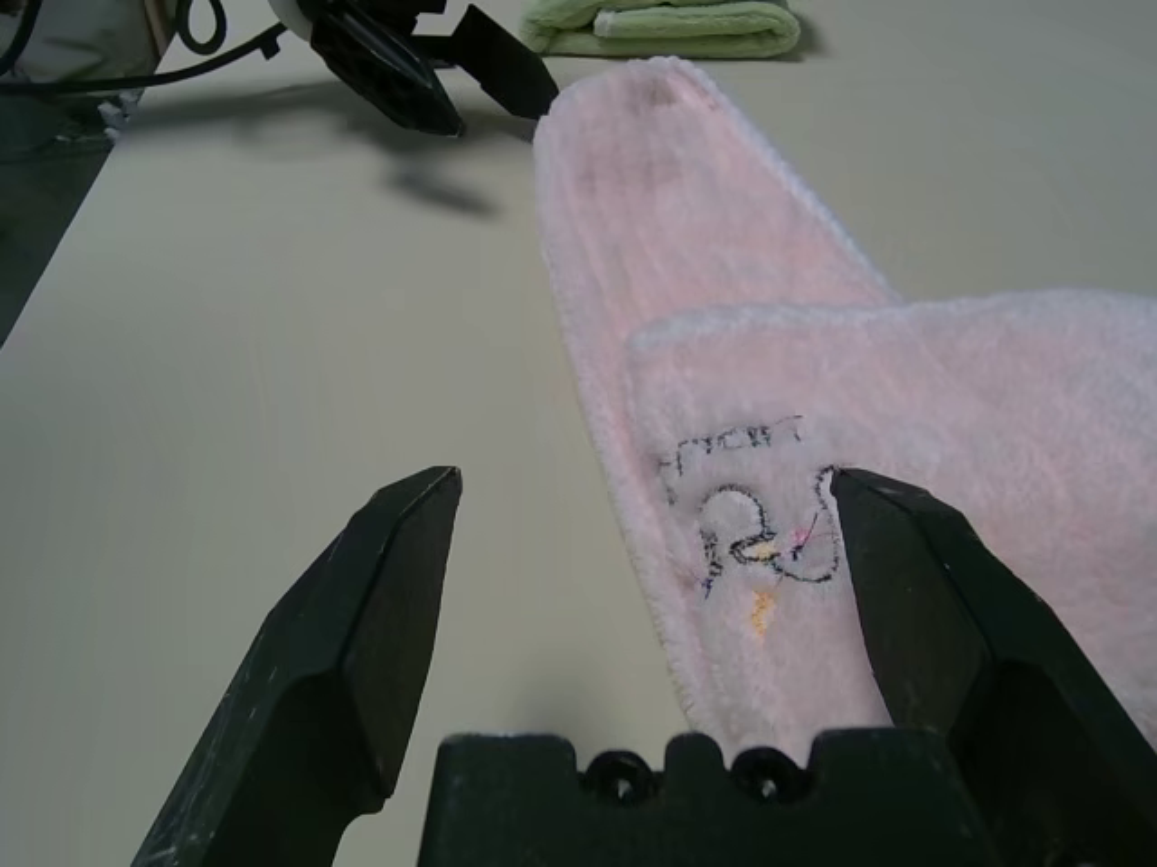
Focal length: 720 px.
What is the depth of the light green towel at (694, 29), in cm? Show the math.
True span ≈ 16.7 cm
Endpoints: (521, 29), (799, 29)
Span in pixels = 799 - 521 = 278 px
Distance = focal length * true span / span in pixels = 720 * 16.7 / 278 = 43.3 cm
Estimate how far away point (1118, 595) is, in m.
0.166
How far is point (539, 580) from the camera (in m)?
0.176
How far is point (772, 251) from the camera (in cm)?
27.8
